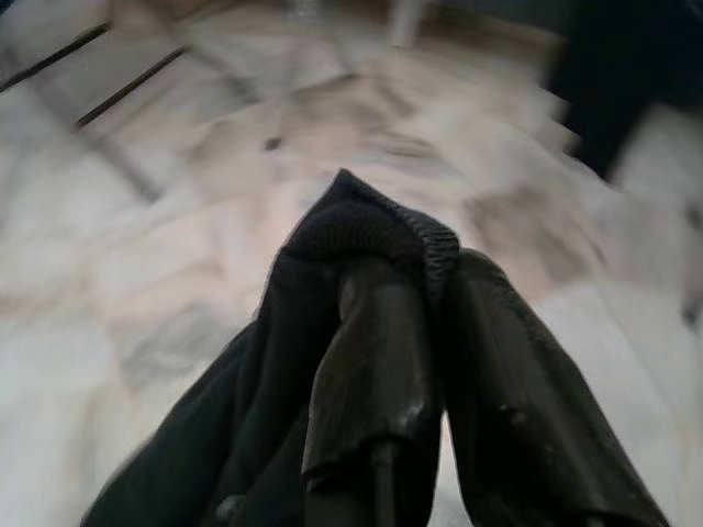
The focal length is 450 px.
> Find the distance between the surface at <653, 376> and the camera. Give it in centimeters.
Roughly 89 cm from the viewpoint.
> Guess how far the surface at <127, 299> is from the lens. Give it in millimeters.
Estimated at 903 mm.
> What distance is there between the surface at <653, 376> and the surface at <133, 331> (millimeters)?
Roughly 1041 mm in a straight line.
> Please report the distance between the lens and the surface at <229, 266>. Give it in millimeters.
Roughly 969 mm.
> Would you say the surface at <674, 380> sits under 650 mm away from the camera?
No
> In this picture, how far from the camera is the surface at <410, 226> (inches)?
Somewhere near 3 in.
